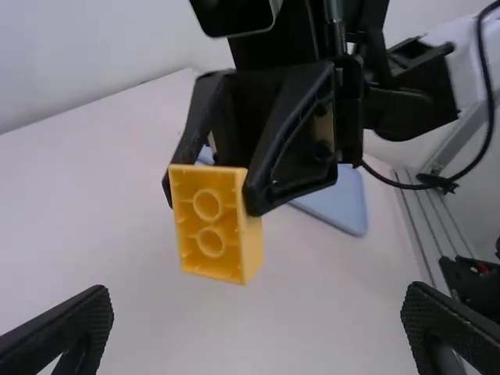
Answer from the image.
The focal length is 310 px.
* **the yellow block located at (209, 225) distance from lens:** 5 in.
* **the yellow block located at (209, 225) left/right of gripper:** Left.
